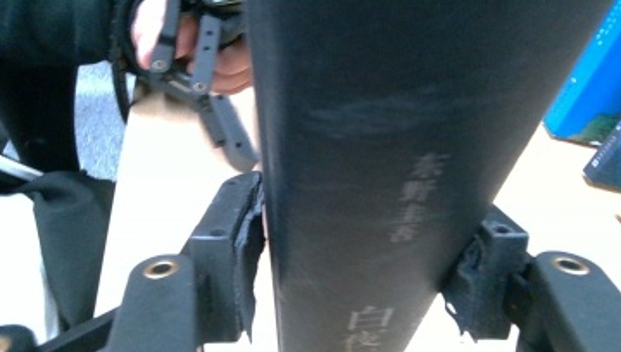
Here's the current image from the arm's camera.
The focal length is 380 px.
closest between the point at <482, 202> and the point at <575, 216>: the point at <482, 202>
the point at <523, 207> compared to the point at <207, 226>, nearer: the point at <207, 226>
3D dist the point at <207, 226> to the point at <575, 216>: 295 mm
the point at <131, 107>/the point at <601, 249> closer to camera: the point at <601, 249>
distance from the point at <131, 107> to the point at <482, 202>: 334 mm
est. distance the point at <59, 264> to the point at <523, 207>: 331 mm
